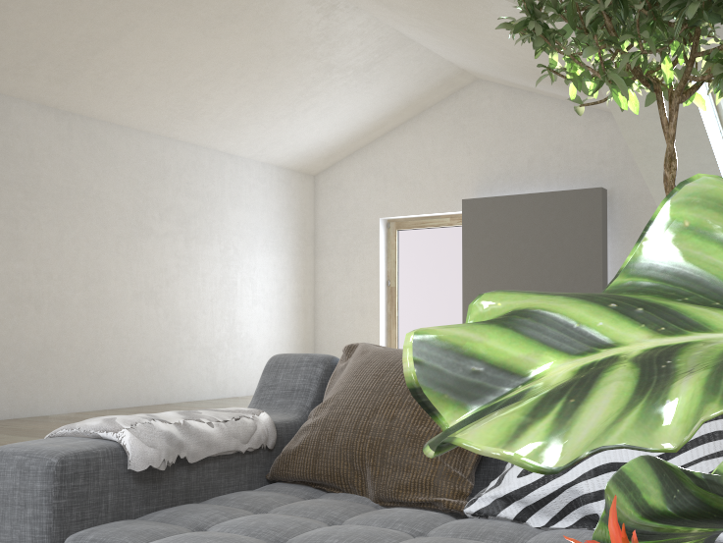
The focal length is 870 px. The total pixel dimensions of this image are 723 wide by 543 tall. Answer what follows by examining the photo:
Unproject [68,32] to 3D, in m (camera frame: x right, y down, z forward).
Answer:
(-2.33, -1.89, 7.06)

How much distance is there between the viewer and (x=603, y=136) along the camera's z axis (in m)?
9.39

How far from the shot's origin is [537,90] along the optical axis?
9589mm

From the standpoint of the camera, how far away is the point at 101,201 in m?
8.41

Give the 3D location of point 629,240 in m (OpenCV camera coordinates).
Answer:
(2.83, -0.33, 9.17)

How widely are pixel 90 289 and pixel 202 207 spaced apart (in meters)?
1.79

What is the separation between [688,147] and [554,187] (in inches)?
113

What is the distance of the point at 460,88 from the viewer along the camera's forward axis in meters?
10.3

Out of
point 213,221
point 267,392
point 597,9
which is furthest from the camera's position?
point 213,221

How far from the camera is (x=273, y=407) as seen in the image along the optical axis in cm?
217

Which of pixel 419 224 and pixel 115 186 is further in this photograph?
pixel 419 224

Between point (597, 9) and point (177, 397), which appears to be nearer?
point (597, 9)

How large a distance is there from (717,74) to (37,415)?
6.96m

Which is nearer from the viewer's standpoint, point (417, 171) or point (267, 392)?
point (267, 392)

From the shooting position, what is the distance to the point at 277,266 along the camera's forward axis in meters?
10.7

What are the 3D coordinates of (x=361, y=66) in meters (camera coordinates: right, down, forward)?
(0.00, -2.11, 9.07)

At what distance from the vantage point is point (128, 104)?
8.35 metres

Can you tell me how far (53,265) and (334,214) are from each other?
416 centimetres

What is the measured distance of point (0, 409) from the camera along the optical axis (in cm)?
739

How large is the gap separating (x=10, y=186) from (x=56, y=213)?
20.0 inches

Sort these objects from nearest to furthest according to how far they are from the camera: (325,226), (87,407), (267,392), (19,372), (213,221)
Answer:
(267,392) < (19,372) < (87,407) < (213,221) < (325,226)

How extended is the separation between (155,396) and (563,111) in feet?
17.5

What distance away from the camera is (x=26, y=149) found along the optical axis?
773 cm
